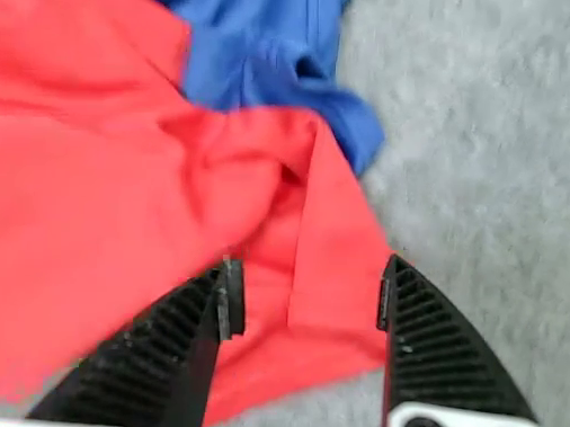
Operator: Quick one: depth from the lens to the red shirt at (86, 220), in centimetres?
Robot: 25.7 centimetres
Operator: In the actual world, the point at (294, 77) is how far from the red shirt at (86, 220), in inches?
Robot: 5.0 inches
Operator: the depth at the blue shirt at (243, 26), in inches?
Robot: 10.0 inches
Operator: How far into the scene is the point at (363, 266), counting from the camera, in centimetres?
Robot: 25.3 centimetres
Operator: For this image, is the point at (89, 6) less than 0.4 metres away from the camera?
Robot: yes
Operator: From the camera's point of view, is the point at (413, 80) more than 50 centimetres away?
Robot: no
